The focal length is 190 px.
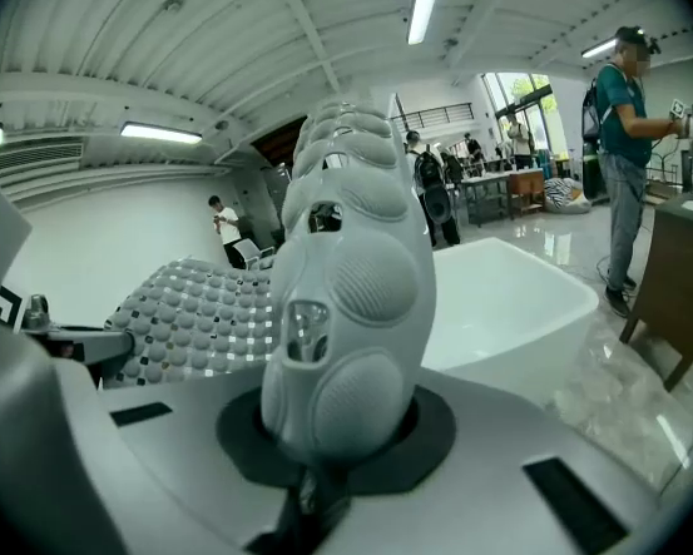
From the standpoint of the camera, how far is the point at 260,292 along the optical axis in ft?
1.038

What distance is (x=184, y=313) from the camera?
0.229 m

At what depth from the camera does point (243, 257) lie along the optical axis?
9.345ft

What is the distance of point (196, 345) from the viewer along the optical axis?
0.217 m

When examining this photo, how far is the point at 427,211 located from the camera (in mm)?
2141

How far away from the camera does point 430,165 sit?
6.112 ft

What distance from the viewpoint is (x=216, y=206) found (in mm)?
2740

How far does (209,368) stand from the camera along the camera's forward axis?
20.7 centimetres

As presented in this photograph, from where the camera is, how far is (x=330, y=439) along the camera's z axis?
68 millimetres
